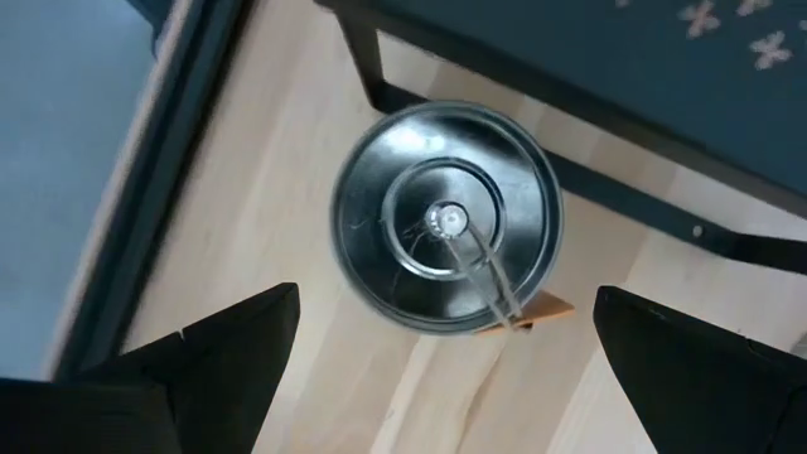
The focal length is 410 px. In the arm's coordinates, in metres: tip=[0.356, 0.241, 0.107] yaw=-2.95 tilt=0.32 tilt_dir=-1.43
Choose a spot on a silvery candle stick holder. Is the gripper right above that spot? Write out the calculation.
Silvery candle stick holder: at (447, 217)
Going straight down, the gripper lands at: (436, 286)
Gap right in the image ≈ 0.002 m
Gap up in the image ≈ 0.023 m
Image right, in the arm's axes = (cos(yaw), sin(yaw)) = (cos(-2.95), sin(-2.95)) = (-0.982, -0.190)
Image up, in the arm's axes = (-sin(yaw), cos(yaw)) = (0.190, -0.982)
Move = gap right × image right + gap up × image up = 0.002 × (-0.982, -0.190) + 0.023 × (0.190, -0.982) = (0.002, -0.023) m
Target = tip + move = (0.356, 0.241) + (0.002, -0.023) = (0.358, 0.218) m
Length of the move = √(0.002² + (-0.023)²) = 0.023 m
Lined up (within 0.02 m)? 0.023 ≥ 0.02, so no
